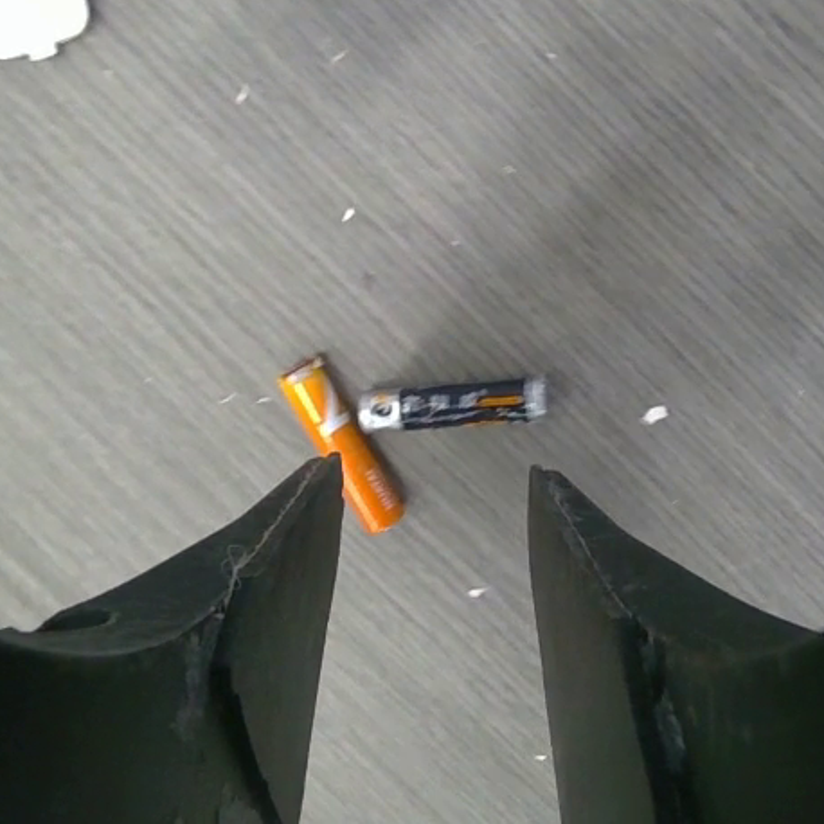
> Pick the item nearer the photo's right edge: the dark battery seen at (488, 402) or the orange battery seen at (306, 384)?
the dark battery
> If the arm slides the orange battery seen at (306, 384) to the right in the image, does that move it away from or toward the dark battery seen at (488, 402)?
toward
